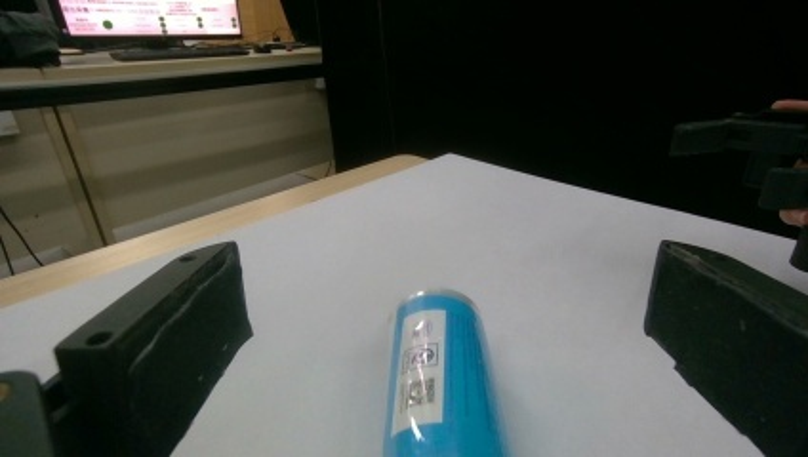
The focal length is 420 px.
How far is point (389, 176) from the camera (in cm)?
59.8
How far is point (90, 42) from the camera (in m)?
1.411
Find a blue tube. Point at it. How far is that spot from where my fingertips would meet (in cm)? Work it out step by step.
Where the fingertips would meet: pixel (439, 256), depth ≈ 11.4 cm
Blue tube: pixel (444, 423), depth ≈ 17.1 cm
Ahead = object depth - fingertip depth = 17.1 - 11.4 = 5.7 cm
Right of the fingertips ≈ 0.7 cm
Down from the fingertips ≈ 7.3 cm
Straight-line distance = √(ahead² + right² + down²) = √(5.7² + 0.7² + 7.3²) = 9.3 cm
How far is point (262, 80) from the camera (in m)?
1.242
